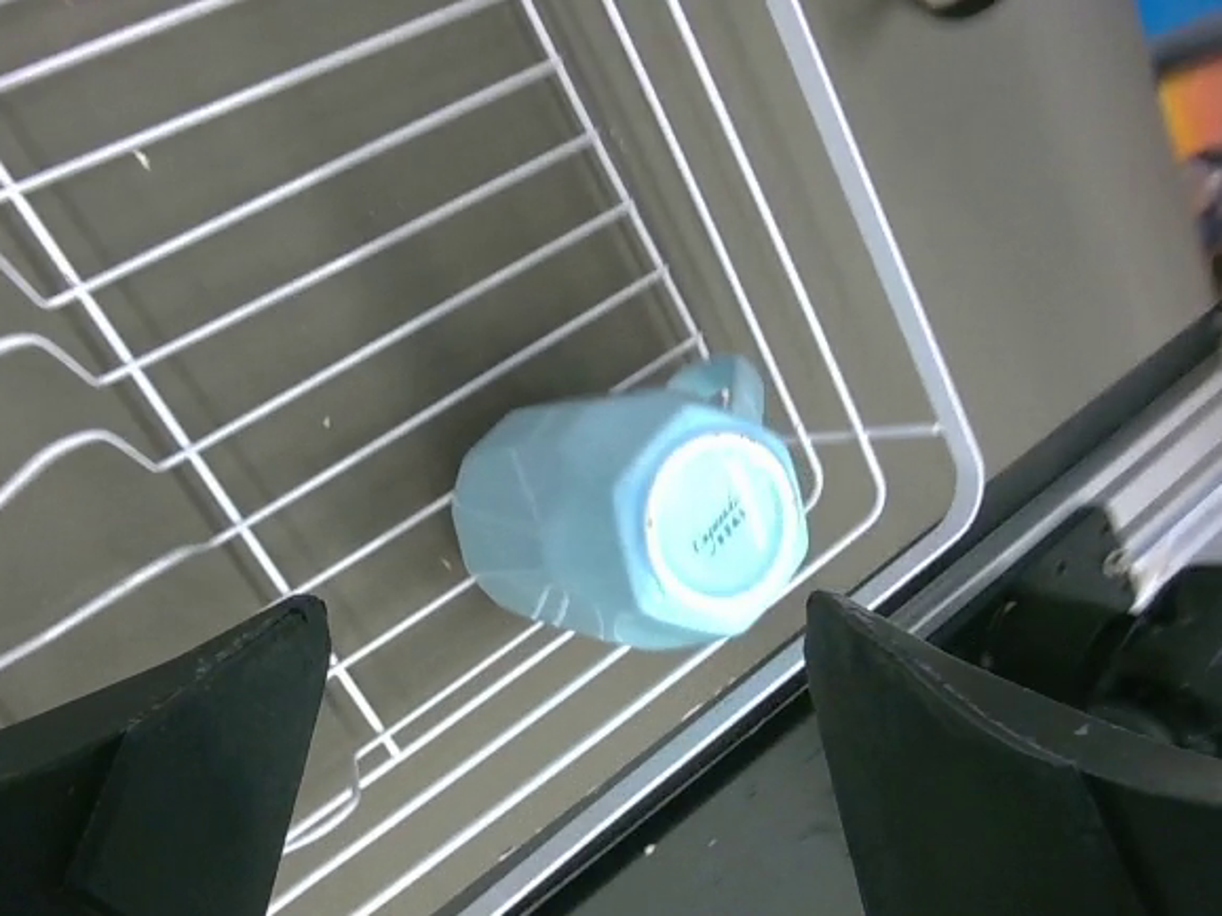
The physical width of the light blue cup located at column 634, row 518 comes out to 71 millimeters.
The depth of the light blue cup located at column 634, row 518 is 205 millimeters.
